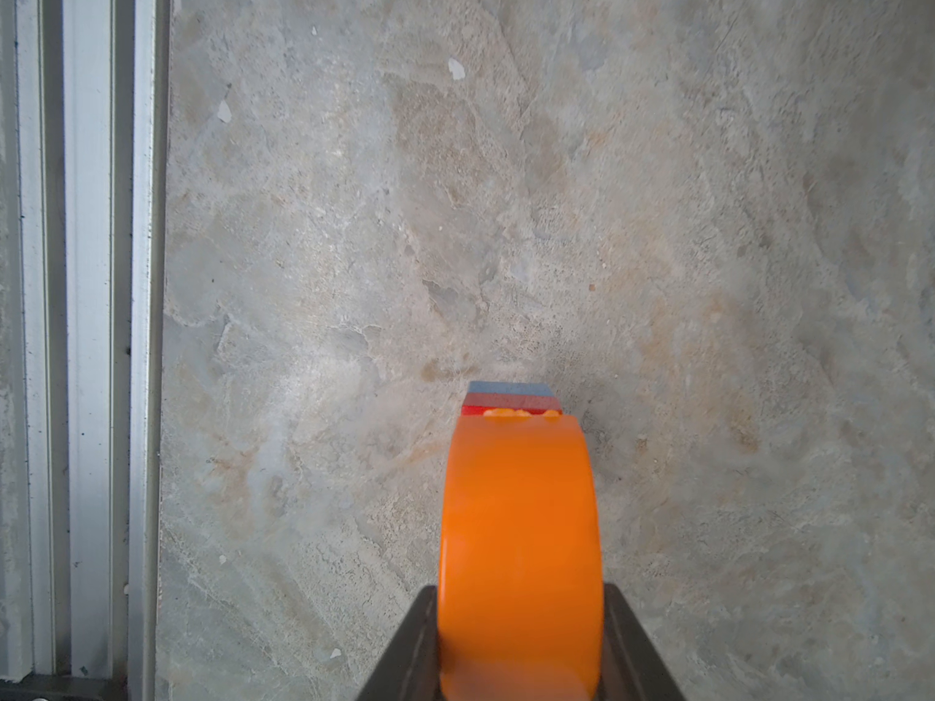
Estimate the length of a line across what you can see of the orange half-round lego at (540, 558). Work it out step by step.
Actual size ≈ 3.1 cm
Edge pixels: (440, 558), (600, 558)
Apparent size = 600 - 440 = 160 px
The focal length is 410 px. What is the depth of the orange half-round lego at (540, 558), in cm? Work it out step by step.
Depth = focal length * actual size / apparent size = 410 * 3.1 / 160 = 7.9 cm
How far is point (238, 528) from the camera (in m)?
0.230
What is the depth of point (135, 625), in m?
0.234
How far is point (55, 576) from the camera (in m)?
0.227
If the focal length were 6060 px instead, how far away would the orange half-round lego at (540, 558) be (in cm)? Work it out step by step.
Depth = focal length * actual size / apparent size = 6060 * 3.1 / 160 = 117.4 cm
